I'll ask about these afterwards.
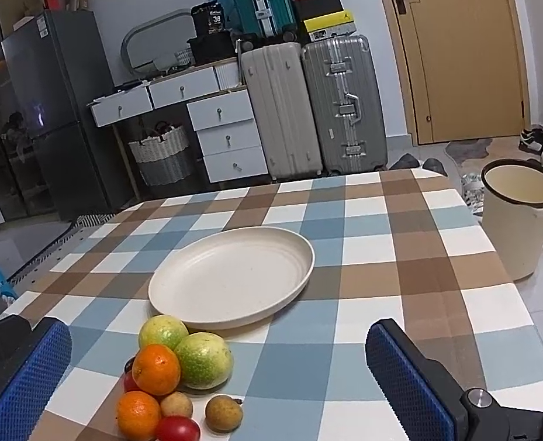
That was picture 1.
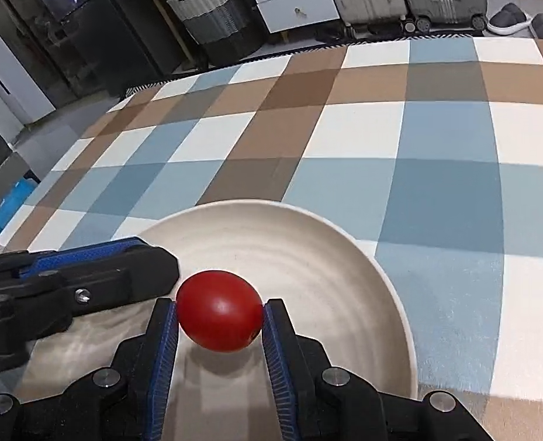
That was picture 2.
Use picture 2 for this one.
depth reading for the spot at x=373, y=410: 69 mm.
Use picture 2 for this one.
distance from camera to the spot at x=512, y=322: 124 mm.
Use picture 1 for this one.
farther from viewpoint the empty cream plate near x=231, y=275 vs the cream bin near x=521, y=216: The cream bin.
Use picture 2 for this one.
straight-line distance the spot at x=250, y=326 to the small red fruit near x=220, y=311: 12 mm.
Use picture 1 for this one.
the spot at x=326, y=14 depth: 1656 mm.
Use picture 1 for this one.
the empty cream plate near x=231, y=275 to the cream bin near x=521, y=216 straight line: 718 mm.
